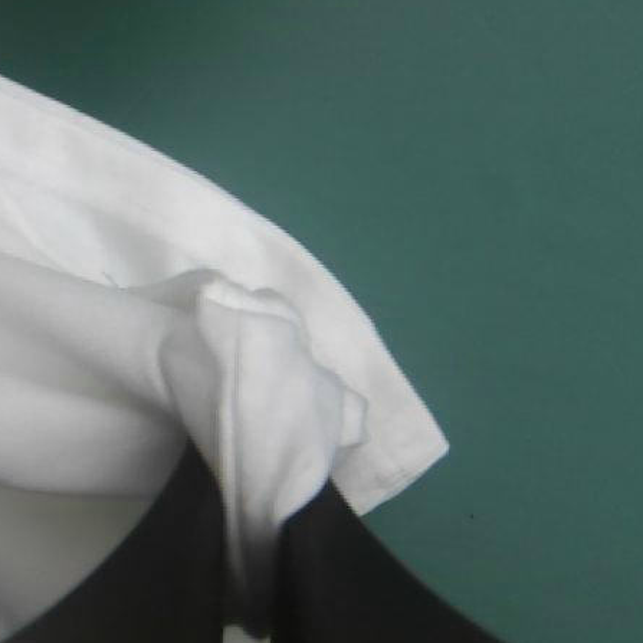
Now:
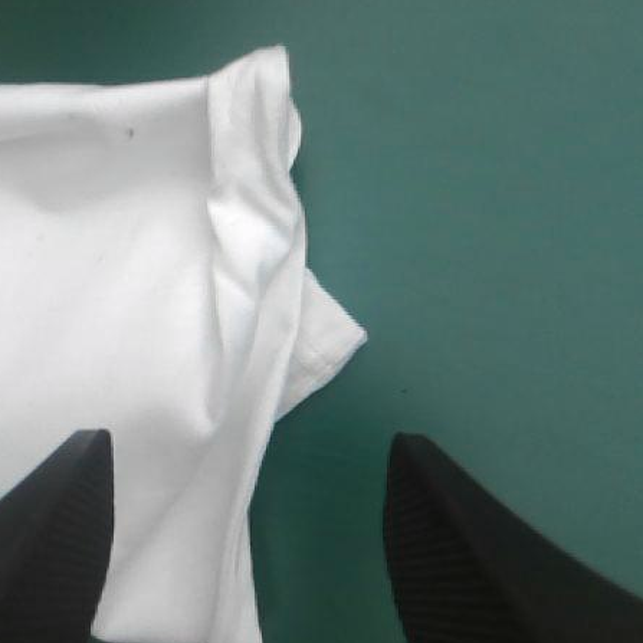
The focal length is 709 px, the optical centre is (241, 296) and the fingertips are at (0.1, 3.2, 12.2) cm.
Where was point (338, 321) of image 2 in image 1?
[425, 432]
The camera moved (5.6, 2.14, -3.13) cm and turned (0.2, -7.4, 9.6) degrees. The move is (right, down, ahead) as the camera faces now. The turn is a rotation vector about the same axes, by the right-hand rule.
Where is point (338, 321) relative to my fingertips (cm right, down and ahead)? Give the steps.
Same point in image 1: (425, 432)
Lens distortion: small
Without the rotation = (425, 432) rotated by (-0.2, 7.4, -9.6) degrees = (548, 399)
Shift in x = 548 - 338 = 210 px
Pixels from centre = 548 - 241 = 307 px
Depth = (focal length * move right - pixels from centre * move ahead) / shift = (709 * 5.6 - 307 * (-3.13)) / 210 = (3970.4 - (-960.91)) / 210 = 4931.31 / 210 = 23.5 cm
Right of the camera = (x - centre x) * depth / focal length = (338 - 241) * 23.5 / 709 = 3.2 cm
Down from the camera = (y - centre y) * depth / focal length = (321 - 296) * 23.5 / 709 = 0.8 cm
From the fingertips = (right, down, depth) - fingertips = (3.2, 0.8, 23.5) - (0.1, 3.2, 12.2) = (3.1, -2.4, 11.3) cm
Between the fingers? no
